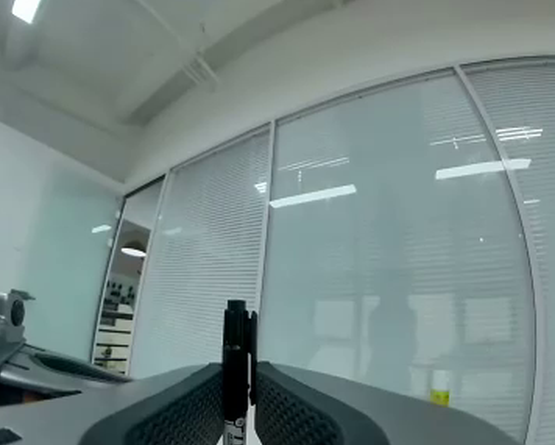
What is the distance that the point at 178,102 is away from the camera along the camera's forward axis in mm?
2375

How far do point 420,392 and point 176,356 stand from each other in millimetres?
1202

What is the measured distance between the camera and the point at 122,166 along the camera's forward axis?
2406mm

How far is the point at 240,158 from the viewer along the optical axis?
4.883ft

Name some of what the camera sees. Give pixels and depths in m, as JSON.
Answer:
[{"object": "marker", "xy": [234, 423], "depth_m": 0.083}]

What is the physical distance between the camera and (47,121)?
5.714ft

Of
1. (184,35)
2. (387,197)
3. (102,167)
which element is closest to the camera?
(387,197)

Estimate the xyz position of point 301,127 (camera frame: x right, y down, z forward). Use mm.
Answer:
(143, -543, 1321)

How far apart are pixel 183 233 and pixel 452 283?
148.1 cm

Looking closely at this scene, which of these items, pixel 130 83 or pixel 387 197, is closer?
pixel 387 197

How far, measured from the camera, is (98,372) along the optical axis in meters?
0.117

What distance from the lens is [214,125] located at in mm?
1769

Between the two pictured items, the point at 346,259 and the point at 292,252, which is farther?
the point at 292,252

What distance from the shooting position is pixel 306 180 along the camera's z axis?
46.09 inches

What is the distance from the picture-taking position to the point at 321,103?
50.96 inches

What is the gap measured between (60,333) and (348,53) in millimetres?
3214

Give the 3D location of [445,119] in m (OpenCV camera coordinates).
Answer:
(0.743, -0.462, 0.918)

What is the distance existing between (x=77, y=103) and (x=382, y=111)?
9.792 ft
